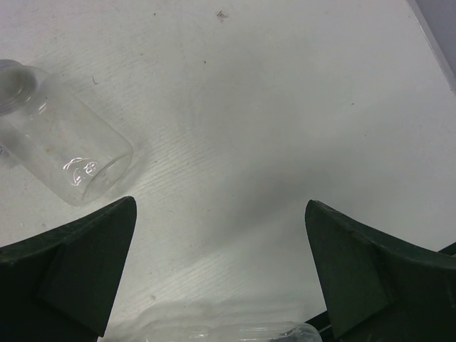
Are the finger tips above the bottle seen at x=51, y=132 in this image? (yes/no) No.
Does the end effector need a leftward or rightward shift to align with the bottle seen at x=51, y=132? left
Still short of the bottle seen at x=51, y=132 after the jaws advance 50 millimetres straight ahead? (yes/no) Yes.
